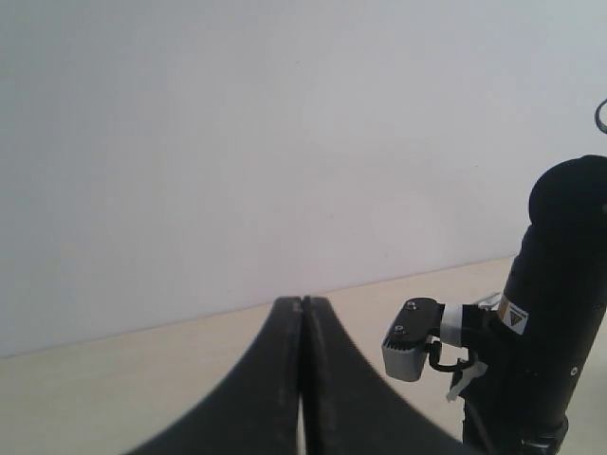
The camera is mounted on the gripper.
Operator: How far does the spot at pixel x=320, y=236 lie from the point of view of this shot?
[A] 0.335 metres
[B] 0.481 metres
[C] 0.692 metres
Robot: [C] 0.692 metres
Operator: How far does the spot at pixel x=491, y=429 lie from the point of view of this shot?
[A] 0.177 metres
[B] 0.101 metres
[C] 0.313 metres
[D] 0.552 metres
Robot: [C] 0.313 metres
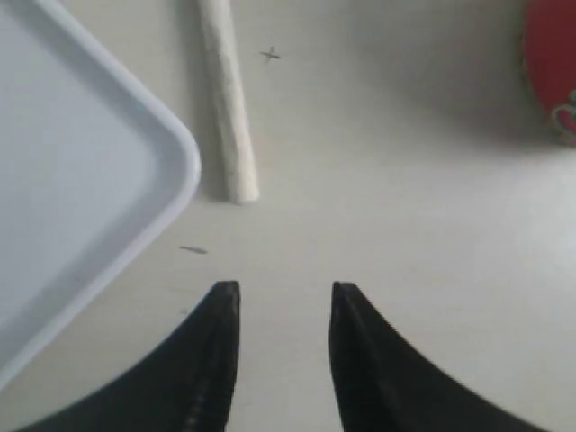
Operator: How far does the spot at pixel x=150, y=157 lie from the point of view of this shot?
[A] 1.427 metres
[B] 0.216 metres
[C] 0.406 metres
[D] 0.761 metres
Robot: [B] 0.216 metres
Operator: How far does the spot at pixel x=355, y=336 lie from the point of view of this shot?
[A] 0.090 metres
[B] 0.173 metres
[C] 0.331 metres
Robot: [A] 0.090 metres
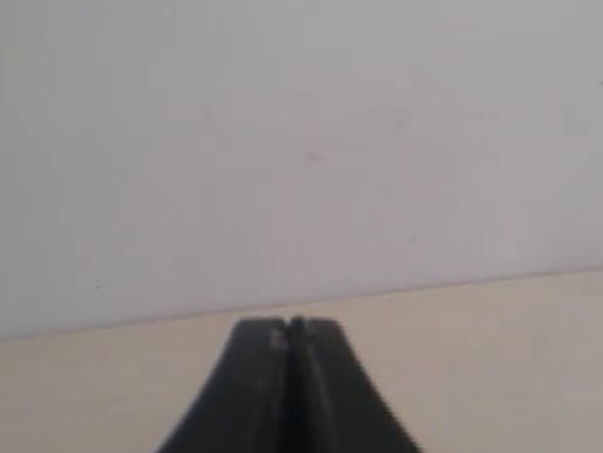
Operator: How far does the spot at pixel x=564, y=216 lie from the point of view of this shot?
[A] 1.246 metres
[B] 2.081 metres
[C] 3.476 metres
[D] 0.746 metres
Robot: [D] 0.746 metres
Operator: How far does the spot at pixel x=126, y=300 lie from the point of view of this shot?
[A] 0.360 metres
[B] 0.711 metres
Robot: [B] 0.711 metres
